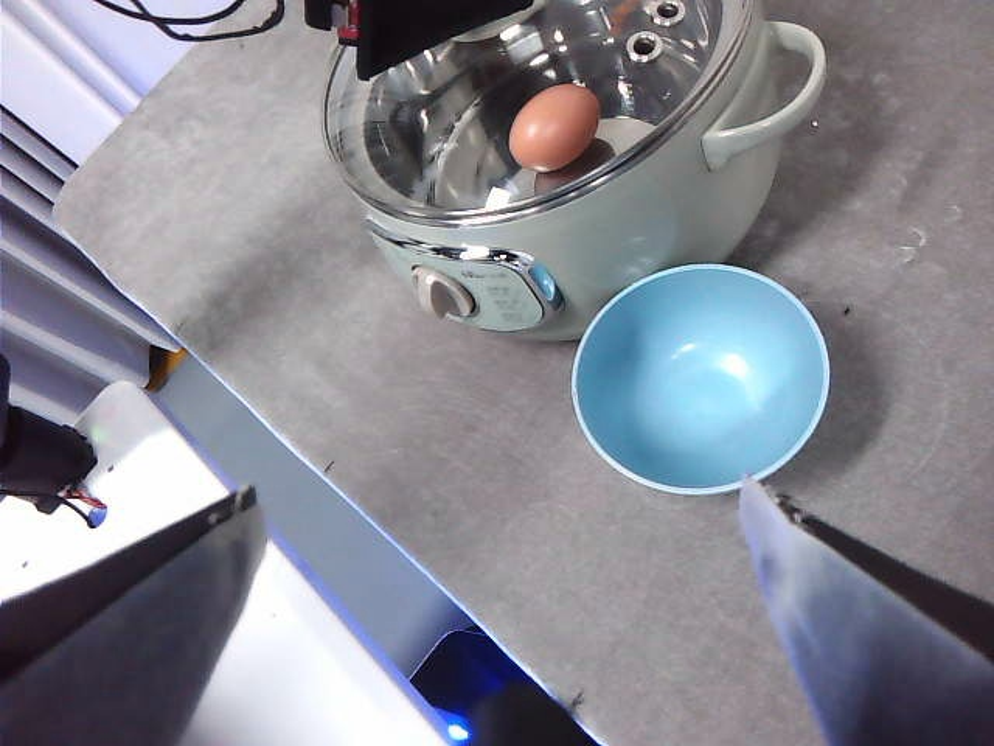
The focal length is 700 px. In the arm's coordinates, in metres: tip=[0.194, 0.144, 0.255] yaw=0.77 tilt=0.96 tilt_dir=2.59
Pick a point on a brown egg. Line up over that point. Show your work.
Brown egg: at (553, 128)
Going straight down, the gripper lands at: (674, 685)
Offset right in the picture ≈ -0.024 m
Offset up in the picture ≈ 0.284 m
Picture right, in the arm's axes = (cos(yaw), sin(yaw)) = (cos(0.77), sin(0.77)) = (0.718, 0.696)
Picture up, in the arm's axes = (-sin(yaw), cos(yaw)) = (-0.696, 0.718)
Move = offset right * picture right + offset up * picture up = -0.024 * (0.718, 0.696) + 0.284 * (-0.696, 0.718) = (-0.215, 0.187) m
Goal = tip + move = (0.194, 0.144) + (-0.215, 0.187) = (-0.021, 0.331) m
Distance to move = sqrt((-0.215)^2 + 0.187^2) = 0.285 m
Lined up already (within 0.02 m)? 0.285 >= 0.02, so no
